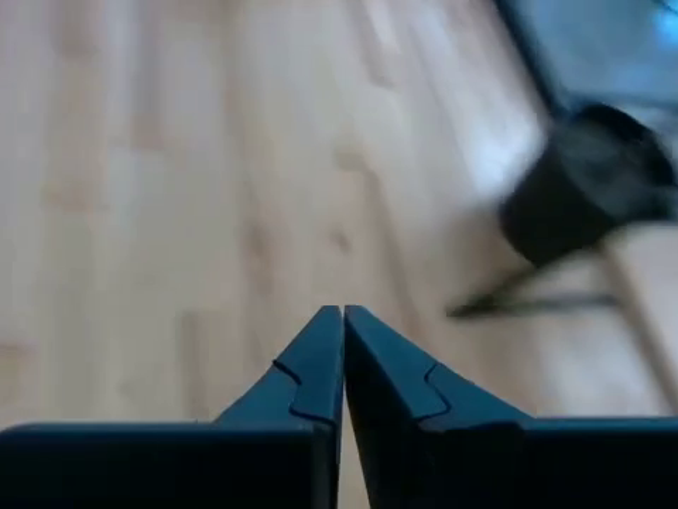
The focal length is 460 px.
i need the depth for the spot at pixel (278, 98)
No need to be exact. Tell me briefly.
It's 406 millimetres away.
From where the camera is, is the spot at pixel (572, 133) the more distant one compared to the spot at pixel (448, 174)? (yes/no)
No
Which one is farther, camera-wise: the spot at pixel (617, 255) or the spot at pixel (287, 120)? Tell me briefly.
The spot at pixel (287, 120) is the farther one.
What's the distance from my viewpoint to the spot at pixel (297, 26)? No need to be exact. Tell me briefly.
About 453 millimetres.
Depth reading at the spot at pixel (96, 347)? No need to be exact. Tell me briefly.
It's about 274 millimetres away.
